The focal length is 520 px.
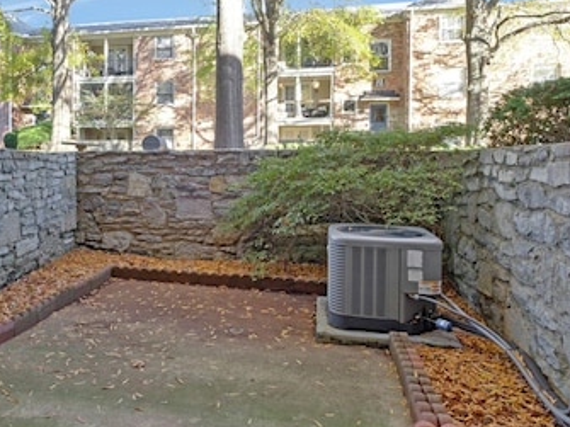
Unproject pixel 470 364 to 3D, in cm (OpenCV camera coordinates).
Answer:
(97, 80, 319)

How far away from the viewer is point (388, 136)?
5.06 meters

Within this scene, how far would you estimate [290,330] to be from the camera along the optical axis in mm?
3871

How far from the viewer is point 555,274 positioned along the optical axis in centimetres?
279

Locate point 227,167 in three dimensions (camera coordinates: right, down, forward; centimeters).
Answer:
(-62, -49, 546)

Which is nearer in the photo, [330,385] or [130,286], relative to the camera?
[330,385]

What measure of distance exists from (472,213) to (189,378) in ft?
8.43

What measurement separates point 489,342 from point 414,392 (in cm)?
107

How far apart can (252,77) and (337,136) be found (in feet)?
33.5

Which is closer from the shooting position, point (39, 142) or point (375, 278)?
point (375, 278)

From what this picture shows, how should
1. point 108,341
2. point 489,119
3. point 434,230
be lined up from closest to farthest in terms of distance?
point 108,341, point 489,119, point 434,230

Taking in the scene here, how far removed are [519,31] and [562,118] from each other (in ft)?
26.5

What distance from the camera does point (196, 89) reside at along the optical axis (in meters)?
18.1

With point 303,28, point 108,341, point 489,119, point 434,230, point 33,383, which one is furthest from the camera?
point 303,28

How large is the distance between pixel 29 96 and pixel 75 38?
94.6 inches

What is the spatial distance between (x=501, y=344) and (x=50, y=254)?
397 centimetres

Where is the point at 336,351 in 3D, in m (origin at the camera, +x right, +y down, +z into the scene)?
(0.29, 0.85, 3.52)

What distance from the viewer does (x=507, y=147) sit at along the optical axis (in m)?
3.66

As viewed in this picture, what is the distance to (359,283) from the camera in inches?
144

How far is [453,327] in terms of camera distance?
372 cm

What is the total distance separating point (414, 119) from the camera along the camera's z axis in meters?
17.6

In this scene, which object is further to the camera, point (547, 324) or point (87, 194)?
point (87, 194)

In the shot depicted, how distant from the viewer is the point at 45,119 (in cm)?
1623
